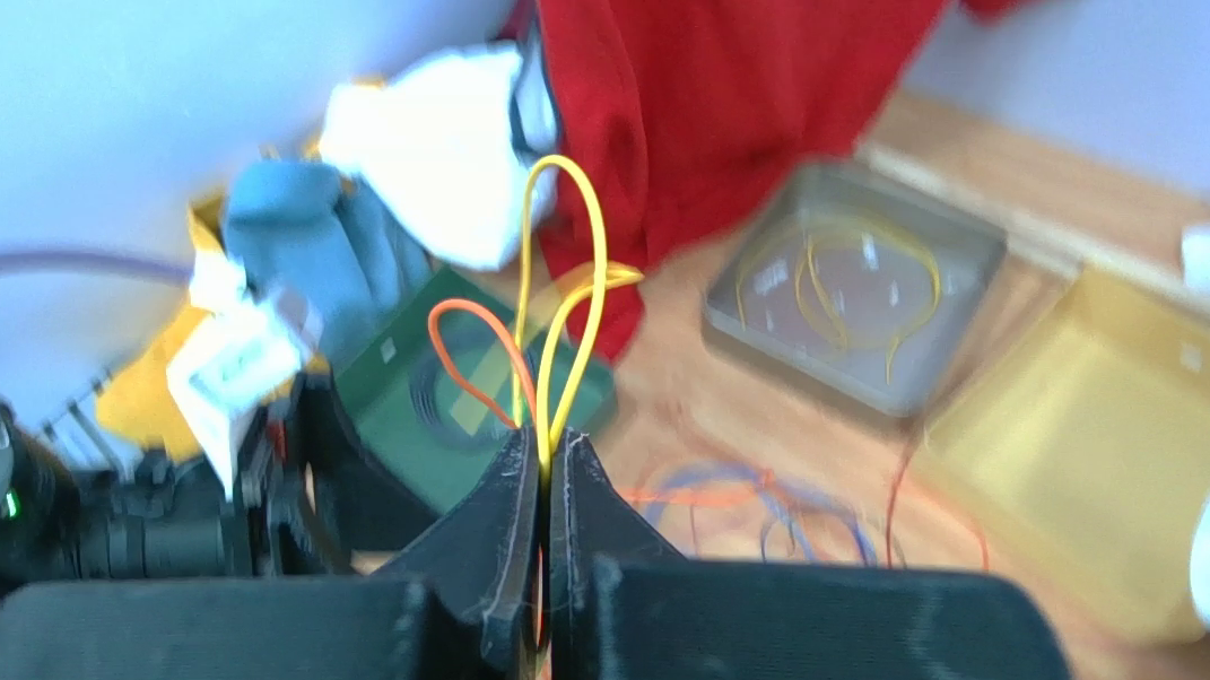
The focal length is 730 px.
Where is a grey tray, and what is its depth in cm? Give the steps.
Location: (834, 199)
Edge pixels: (747, 235), (961, 337)
Size in pixels = sqrt((961 - 747)^2 + (337 - 235)^2) = 237 px
Actual size: about 19.4 cm
Depth = focal length * actual size / size in pixels = 730 * 19.4 / 237 = 59.8 cm
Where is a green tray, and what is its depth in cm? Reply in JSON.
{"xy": [437, 467], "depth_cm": 62.6}
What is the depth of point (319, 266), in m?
0.630
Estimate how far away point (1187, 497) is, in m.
0.506
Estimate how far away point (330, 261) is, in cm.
63.4
